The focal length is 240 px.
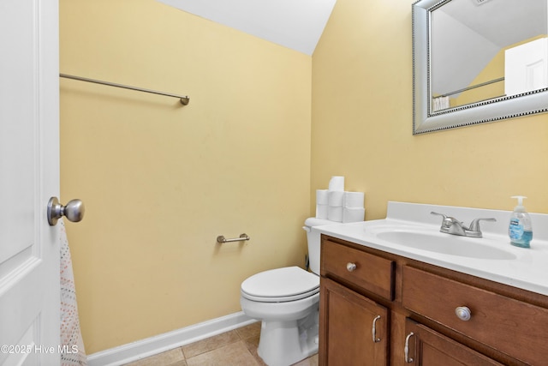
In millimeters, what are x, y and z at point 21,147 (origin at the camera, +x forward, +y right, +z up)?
(417, -432, 60)

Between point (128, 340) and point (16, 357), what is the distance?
48.3 inches

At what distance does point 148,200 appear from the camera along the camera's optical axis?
4.59ft

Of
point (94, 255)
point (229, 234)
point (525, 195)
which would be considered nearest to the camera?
point (525, 195)

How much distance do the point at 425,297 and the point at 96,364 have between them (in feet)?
5.29

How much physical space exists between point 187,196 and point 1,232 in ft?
3.84

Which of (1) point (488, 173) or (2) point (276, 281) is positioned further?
(2) point (276, 281)

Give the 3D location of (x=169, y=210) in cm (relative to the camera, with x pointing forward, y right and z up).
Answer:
(146, -62, -16)

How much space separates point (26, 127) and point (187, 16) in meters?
1.39

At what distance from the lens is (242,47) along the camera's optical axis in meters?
1.68

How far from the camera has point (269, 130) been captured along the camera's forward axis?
1803 mm

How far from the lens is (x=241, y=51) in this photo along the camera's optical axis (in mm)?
1681

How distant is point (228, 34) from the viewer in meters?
1.63

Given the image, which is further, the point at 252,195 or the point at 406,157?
the point at 252,195

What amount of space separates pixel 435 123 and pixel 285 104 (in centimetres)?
104

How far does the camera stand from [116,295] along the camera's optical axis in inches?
52.2

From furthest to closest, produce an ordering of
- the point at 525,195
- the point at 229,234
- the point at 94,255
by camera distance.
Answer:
the point at 229,234
the point at 94,255
the point at 525,195

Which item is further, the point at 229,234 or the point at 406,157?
the point at 229,234

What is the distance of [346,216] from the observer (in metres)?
1.49

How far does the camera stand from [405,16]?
128cm

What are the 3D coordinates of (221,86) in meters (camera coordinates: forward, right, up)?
(1.61, -0.35, 0.64)

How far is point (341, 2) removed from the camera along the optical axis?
1657mm

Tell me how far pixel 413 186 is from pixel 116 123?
160 cm
